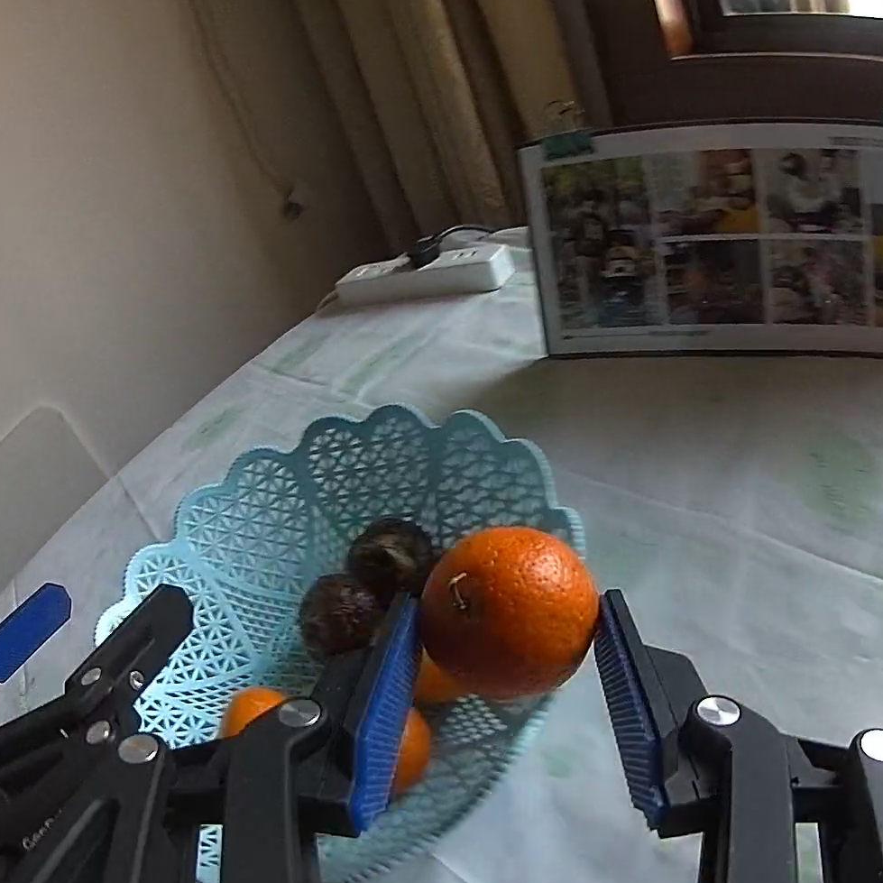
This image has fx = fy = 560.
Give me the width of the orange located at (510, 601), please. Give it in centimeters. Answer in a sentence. The orange located at (510, 601) is roughly 3.6 cm across.
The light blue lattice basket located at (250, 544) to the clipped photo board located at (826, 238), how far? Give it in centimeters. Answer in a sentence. The estimated distance from the clipped photo board located at (826, 238) to the light blue lattice basket located at (250, 544) is 36.3 cm.
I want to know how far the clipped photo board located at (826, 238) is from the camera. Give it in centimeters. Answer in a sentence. Seen from the camera, the clipped photo board located at (826, 238) lies at a depth of 26.7 cm.
